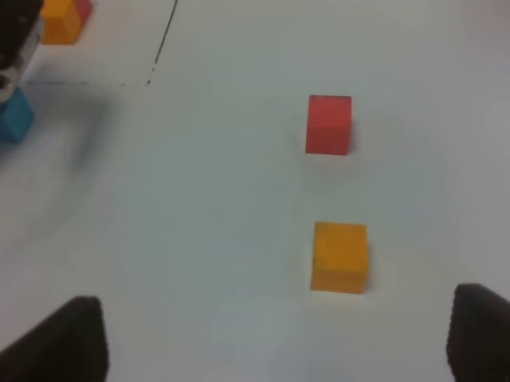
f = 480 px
Operator: If I crop the image to keep only what lies right of the gripper, will the red cube located at [328, 122] still be in the crop?
a. no b. yes
Robot: b. yes
Operator: Hand placement for shoving the red cube located at [328, 122] toward the gripper: right or left side of it, from the camera's view?
a. right b. left
Robot: a. right
